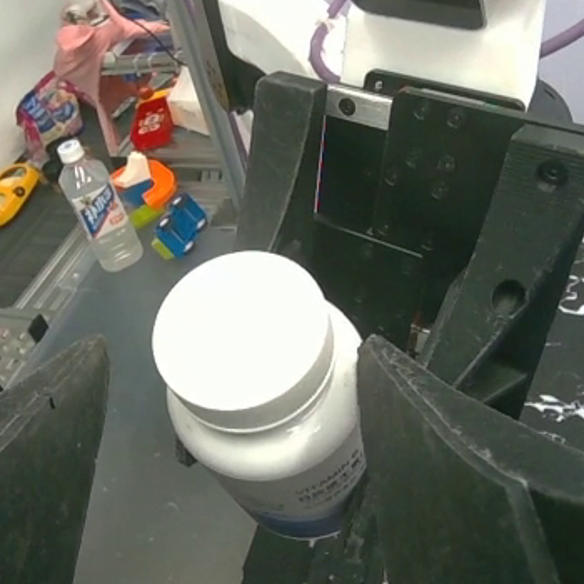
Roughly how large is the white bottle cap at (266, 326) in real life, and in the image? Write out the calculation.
Actual size ~ 3.7 cm
Edge pixels: (172, 389), (319, 291)
Size in pixels = sqrt((319 - 172)**2 + (389 - 291)**2) = 177 px
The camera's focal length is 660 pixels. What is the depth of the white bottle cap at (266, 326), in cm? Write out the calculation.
Depth = focal length * actual size / size in pixels = 660 * 3.7 / 177 = 13.8 cm
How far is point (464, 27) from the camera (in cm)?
18.8
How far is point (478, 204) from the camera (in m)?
0.192
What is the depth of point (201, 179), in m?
1.074
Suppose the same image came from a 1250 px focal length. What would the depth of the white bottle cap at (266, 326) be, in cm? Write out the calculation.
Depth = focal length * actual size / size in pixels = 1250 * 3.7 / 177 = 26.1 cm
